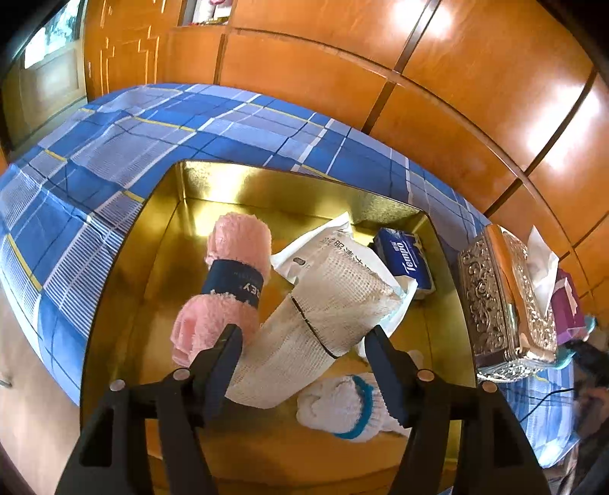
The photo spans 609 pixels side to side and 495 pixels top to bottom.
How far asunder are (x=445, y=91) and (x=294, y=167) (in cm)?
36.4

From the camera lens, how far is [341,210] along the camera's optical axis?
0.243 m

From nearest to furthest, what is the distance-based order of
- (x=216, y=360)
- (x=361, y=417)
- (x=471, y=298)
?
(x=216, y=360) → (x=361, y=417) → (x=471, y=298)

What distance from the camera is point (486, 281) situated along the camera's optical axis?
0.646 feet

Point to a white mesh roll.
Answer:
[316, 316]

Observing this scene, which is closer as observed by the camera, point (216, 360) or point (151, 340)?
point (216, 360)

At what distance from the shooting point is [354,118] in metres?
0.426

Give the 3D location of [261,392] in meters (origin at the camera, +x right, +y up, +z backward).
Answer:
(-0.023, -0.071, -0.117)

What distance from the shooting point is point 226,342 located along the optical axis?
94mm

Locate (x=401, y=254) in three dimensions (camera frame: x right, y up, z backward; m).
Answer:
(0.100, 0.012, -0.221)

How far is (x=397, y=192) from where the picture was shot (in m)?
0.331

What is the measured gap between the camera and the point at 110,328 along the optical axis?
0.114 meters

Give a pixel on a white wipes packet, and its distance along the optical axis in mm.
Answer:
[324, 236], 196 mm

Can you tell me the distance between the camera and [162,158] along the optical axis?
0.247m

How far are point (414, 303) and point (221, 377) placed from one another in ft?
0.689

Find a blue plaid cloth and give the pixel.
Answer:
[114, 152]

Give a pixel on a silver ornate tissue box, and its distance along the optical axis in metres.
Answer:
[502, 305], 0.164 metres

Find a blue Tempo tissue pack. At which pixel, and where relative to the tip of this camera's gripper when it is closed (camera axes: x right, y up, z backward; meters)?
(407,255), offset (0.107, 0.045, -0.092)

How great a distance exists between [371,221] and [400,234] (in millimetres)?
36

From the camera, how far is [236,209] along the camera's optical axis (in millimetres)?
230

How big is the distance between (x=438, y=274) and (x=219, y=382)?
0.724ft

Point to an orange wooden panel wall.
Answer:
(419, 76)

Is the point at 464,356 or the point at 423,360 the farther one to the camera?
the point at 423,360
